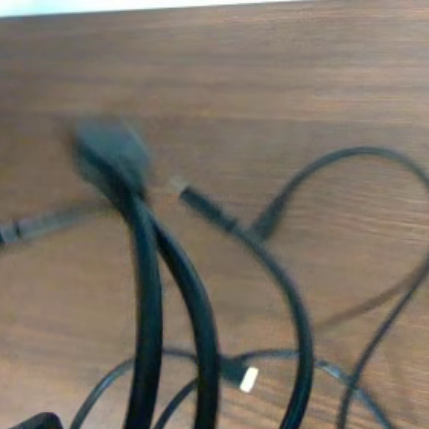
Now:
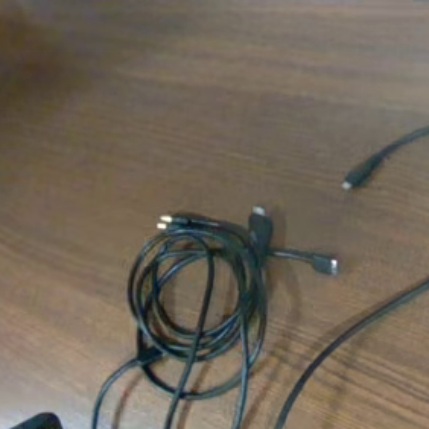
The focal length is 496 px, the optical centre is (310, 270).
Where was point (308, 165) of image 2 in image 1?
[217, 190]
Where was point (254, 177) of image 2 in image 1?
[163, 210]
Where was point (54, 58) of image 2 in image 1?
out of view
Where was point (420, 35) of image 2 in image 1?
[319, 39]
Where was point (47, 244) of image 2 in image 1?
out of view
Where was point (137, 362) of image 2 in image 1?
out of view
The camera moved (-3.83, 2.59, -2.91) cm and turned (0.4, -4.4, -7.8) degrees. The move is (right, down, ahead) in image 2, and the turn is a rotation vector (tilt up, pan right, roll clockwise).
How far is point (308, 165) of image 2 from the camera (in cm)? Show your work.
Match in image 1: (217, 190)
Lens distortion: small
Without the rotation = (217, 190) rotated by (-0.4, 4.4, 7.8) degrees = (267, 185)
Parallax in x = 267 - 308 = -41 px
Pixels from centre = 267 - 310 = -43 px
Depth = (focal length · move right - pixels from centre · move ahead) / parallax = (496 · (-3.83) - (-43) · (-2.91)) / (-41) = (-1899.68 - 125.13) / (-41) = -2024.81 / (-41) = 49.4 cm
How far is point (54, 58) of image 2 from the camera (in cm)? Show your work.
Match in image 1: out of view, so can't triangulate
Depth ≈ 72.7 cm
